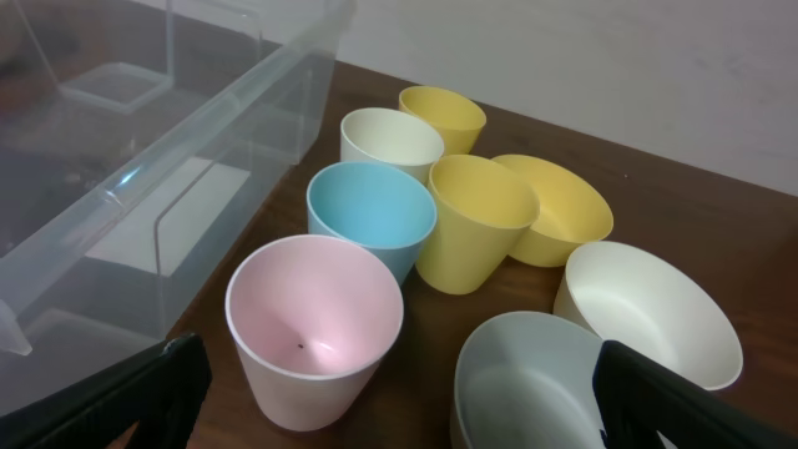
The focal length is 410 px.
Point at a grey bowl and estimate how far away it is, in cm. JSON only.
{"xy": [536, 382], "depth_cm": 26.0}
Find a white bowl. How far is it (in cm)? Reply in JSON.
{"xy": [642, 311], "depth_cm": 32.8}
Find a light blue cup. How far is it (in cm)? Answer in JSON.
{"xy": [372, 215], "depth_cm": 27.8}
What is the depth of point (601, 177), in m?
0.50
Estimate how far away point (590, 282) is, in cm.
33.2
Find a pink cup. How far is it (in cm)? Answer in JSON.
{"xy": [316, 326], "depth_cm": 24.1}
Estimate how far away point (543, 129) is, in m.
0.57
